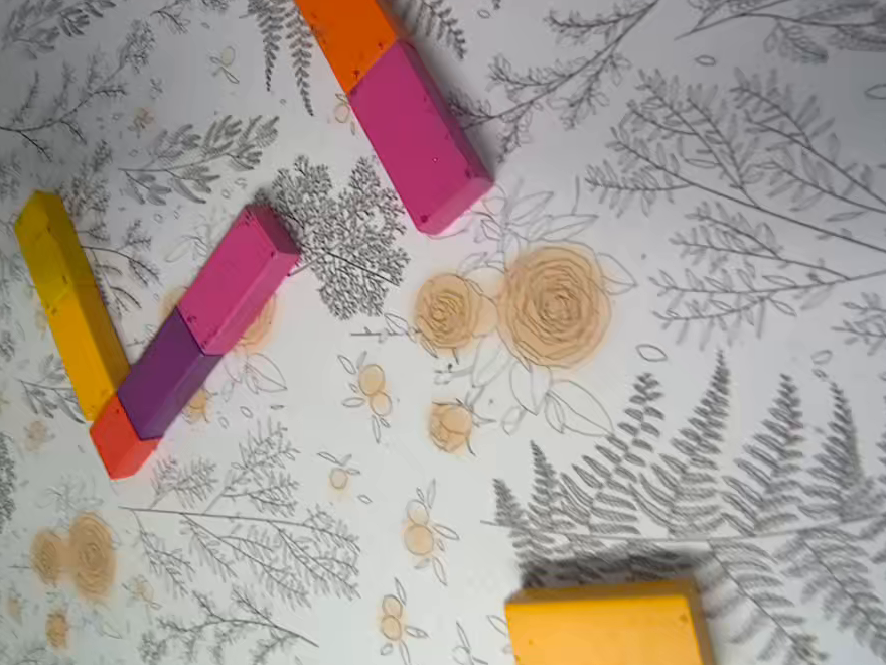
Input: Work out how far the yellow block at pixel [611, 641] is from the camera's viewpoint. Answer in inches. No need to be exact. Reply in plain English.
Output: Relative to the camera, the yellow block at pixel [611, 641] sits at a depth of 8 inches.
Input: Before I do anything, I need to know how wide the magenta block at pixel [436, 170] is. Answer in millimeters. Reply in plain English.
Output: The width across the magenta block at pixel [436, 170] works out to 31 millimeters.
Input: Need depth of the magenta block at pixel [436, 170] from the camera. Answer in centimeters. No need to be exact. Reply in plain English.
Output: From where the picture was taken, the magenta block at pixel [436, 170] is about 24 centimeters away.
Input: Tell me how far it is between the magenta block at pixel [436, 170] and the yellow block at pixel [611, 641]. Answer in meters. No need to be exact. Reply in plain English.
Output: The segment joining the magenta block at pixel [436, 170] and the yellow block at pixel [611, 641] has a length of 0.16 meters.
